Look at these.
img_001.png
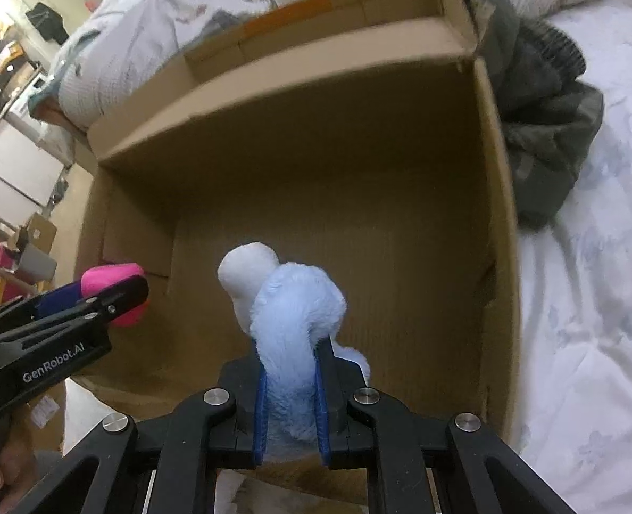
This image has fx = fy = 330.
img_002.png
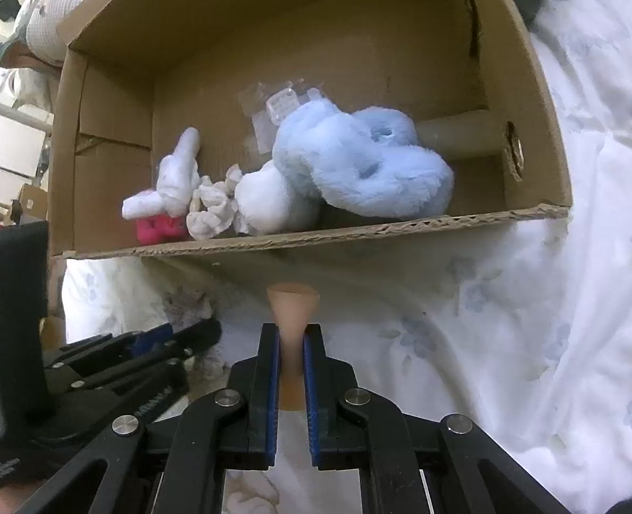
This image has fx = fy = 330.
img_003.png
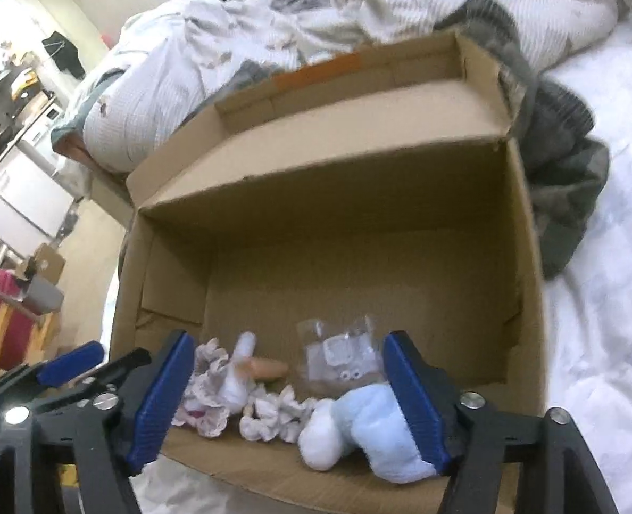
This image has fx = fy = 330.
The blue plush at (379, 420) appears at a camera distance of 15.2 centimetres.
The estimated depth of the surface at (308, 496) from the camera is 13.4 centimetres.
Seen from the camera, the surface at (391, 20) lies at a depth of 33.2 centimetres.
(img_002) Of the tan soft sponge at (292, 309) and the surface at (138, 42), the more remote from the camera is the surface at (138, 42).
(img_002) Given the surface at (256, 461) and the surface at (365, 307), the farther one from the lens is the surface at (365, 307).
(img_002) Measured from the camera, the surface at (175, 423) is 7.1 centimetres away.
